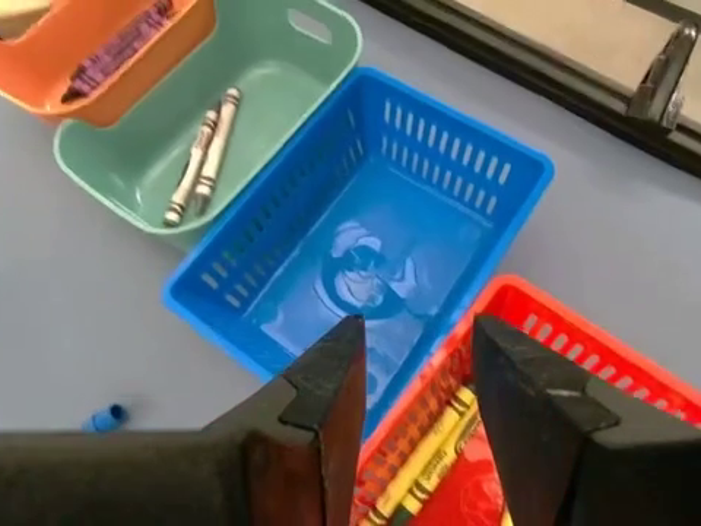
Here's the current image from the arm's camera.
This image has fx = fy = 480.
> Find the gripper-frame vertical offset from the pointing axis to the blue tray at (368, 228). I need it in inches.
Down: 0.9 in
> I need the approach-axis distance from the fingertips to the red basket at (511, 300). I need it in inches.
About 3.3 in
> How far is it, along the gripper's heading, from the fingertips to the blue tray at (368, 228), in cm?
About 16.2 cm
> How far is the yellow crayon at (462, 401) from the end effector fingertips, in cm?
About 12.2 cm
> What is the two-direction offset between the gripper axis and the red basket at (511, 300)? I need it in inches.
Right: 1.8 in, then down: 1.2 in
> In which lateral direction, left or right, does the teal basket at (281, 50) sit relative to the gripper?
Left
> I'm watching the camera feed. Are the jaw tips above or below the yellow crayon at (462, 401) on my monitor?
Above
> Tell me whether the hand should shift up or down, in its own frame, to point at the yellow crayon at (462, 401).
Down
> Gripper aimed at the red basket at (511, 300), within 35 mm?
No
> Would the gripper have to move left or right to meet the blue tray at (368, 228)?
Left
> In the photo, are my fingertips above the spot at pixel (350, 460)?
Yes
